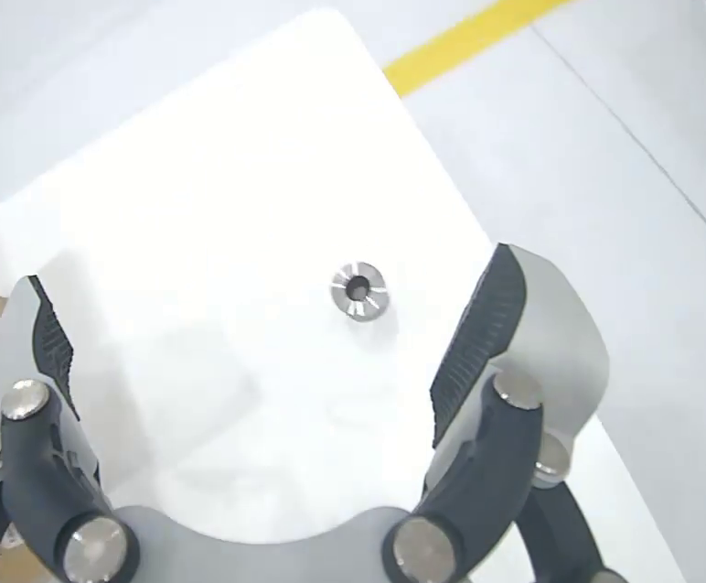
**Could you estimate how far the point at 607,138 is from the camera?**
96.4 centimetres

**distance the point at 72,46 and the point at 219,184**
129.1 centimetres

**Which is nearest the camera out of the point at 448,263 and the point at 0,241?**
the point at 448,263

